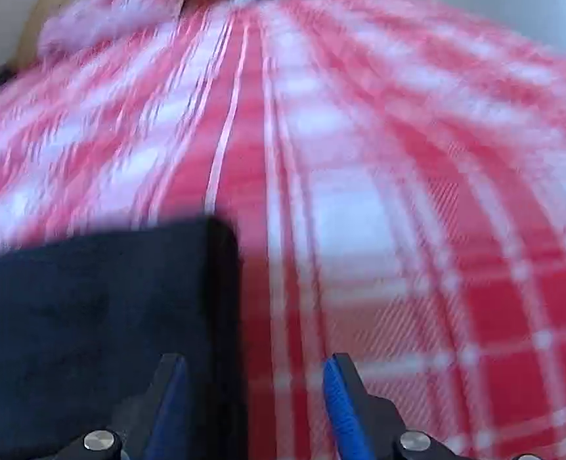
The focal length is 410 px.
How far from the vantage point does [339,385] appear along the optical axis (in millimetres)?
96

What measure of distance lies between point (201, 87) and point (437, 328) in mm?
496

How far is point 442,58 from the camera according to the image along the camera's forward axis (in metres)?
0.561

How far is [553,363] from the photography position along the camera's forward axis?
0.153 meters

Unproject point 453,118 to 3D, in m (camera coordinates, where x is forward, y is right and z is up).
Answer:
(0.324, 0.150, 0.099)

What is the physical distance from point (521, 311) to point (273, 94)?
0.393 m

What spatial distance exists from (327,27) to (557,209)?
0.735 metres

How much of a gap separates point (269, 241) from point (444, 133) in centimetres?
16.9

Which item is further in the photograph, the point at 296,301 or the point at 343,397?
the point at 296,301

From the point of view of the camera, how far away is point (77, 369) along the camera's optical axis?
15.7 centimetres

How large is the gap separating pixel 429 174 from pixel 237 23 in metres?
0.940

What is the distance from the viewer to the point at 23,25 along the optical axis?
5.085ft

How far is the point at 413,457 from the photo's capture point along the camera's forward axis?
2.55 inches

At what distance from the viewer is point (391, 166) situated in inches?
10.13

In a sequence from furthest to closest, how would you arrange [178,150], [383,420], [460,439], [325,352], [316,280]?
[178,150]
[316,280]
[325,352]
[460,439]
[383,420]

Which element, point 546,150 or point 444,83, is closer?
point 546,150

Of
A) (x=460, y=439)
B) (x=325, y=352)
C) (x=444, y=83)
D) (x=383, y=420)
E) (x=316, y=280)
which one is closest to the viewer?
(x=383, y=420)

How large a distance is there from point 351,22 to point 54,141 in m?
0.683

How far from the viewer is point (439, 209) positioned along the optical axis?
0.727ft

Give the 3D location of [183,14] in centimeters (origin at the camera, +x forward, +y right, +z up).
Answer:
(135.7, -36.3, 83.0)

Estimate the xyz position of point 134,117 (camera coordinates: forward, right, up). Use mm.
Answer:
(509, -200, 155)

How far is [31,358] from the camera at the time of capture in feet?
0.540

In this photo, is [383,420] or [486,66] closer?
[383,420]
